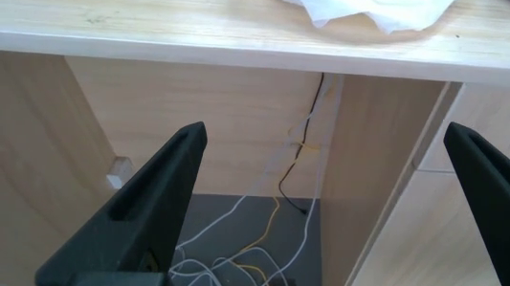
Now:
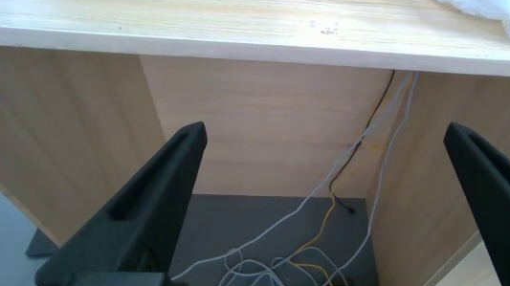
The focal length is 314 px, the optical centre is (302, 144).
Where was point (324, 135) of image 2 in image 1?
[263, 134]
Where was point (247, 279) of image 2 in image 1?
[185, 279]
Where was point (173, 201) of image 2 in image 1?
on the gripper
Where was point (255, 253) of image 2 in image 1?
[196, 253]
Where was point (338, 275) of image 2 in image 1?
[278, 277]
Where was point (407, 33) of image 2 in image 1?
[190, 24]
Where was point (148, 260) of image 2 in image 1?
on the gripper
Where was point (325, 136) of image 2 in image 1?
[264, 135]
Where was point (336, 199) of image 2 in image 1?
[284, 199]
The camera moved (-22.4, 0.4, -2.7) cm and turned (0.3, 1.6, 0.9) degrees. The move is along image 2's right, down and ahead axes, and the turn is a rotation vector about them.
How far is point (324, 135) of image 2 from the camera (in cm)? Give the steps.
Match in image 1: (263, 134)
Lens distortion: small
Corrected for the turn = (263, 134) rotated by (-0.3, -1.6, -0.9) degrees = (254, 136)
Parallax in x = 254 - 324 = -70 px
Pixels from centre = 254 - 302 = -48 px
Depth = (focal length · move right - pixels from centre · move ahead) / parallax = (314 · (-22.4) - (-48) · (-2.7)) / (-70) = (-7033.6 - 129.6) / (-70) = -7163.2 / (-70) = 102.3 cm
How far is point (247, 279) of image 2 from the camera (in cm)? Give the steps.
Match in image 1: (185, 279)
Lens distortion: small
Corrected for the turn = (185, 279) rotated by (-0.3, -1.6, -0.9) degrees = (177, 284)
Parallax in x = 177 - 247 = -70 px
Pixels from centre = 177 - 302 = -125 px
Depth = (focal length · move right - pixels from centre · move ahead) / parallax = (314 · (-22.4) - (-125) · (-2.7)) / (-70) = (-7033.6 - 337.5) / (-70) = -7371.1 / (-70) = 105.3 cm
